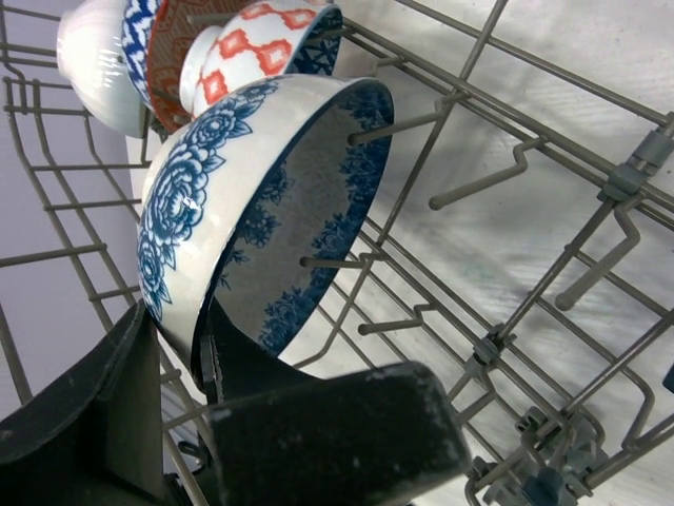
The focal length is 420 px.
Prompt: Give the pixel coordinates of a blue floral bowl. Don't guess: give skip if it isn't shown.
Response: (201,179)

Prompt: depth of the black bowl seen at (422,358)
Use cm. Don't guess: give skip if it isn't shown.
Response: skip

